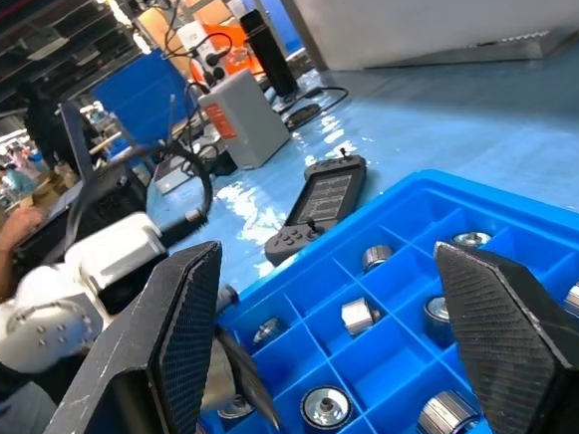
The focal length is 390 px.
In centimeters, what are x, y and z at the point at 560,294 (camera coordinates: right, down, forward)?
(16.2, 4.6, 23.4)

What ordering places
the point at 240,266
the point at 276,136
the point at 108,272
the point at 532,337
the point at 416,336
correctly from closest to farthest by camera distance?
the point at 532,337
the point at 108,272
the point at 416,336
the point at 240,266
the point at 276,136

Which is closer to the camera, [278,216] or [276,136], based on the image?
[278,216]

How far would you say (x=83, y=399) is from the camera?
0.056 m

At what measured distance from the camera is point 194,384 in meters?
0.077

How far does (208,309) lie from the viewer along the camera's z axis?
90 millimetres

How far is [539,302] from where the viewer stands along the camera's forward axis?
0.233 ft

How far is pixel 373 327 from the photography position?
262mm

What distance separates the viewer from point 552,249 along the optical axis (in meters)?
0.252

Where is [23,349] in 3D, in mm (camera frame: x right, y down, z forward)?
(-173, 87, 252)

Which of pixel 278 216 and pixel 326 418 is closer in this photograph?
pixel 326 418

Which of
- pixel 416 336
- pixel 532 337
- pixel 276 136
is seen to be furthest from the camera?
pixel 276 136

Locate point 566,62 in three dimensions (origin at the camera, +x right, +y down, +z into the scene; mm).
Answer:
(371, -208, 527)

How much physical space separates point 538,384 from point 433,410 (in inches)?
6.32

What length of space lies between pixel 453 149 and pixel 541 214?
258 millimetres

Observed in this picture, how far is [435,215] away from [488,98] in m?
0.301

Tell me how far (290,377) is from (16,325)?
0.192 m

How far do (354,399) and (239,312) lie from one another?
0.131 m

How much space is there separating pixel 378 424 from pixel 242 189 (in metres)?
0.592

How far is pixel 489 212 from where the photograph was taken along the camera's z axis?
0.300 meters

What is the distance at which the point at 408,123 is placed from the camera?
0.627 m

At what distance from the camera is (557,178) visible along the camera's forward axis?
1.174ft

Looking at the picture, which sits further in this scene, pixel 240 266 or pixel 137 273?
pixel 240 266
